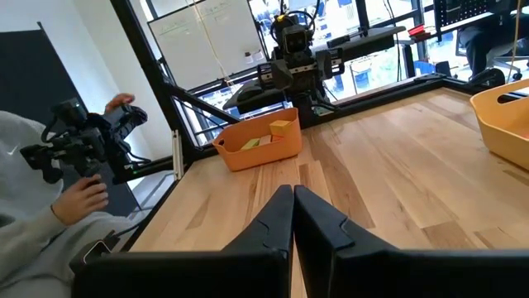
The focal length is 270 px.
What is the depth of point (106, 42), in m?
2.939
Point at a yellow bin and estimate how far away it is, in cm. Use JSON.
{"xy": [502, 117], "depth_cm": 39.4}
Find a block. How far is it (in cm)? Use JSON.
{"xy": [278, 125], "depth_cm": 63.9}
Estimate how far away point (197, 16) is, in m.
2.970
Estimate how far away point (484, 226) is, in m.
0.284
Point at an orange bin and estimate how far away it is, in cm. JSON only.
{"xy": [252, 128], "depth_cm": 71.1}
